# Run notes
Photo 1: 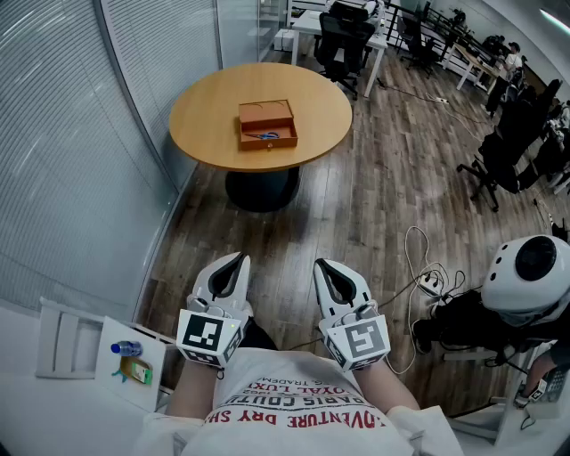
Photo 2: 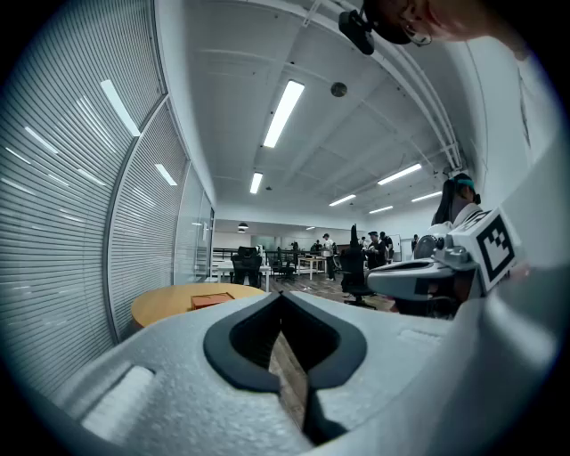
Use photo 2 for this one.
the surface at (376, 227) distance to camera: 6.0 m
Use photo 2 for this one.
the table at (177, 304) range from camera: 0.7 m
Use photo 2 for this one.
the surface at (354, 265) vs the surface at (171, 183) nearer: the surface at (171, 183)
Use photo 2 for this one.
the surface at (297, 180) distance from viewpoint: 4.9 m
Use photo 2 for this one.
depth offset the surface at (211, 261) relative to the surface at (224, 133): 1.5 m
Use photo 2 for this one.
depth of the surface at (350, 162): 3.7 m
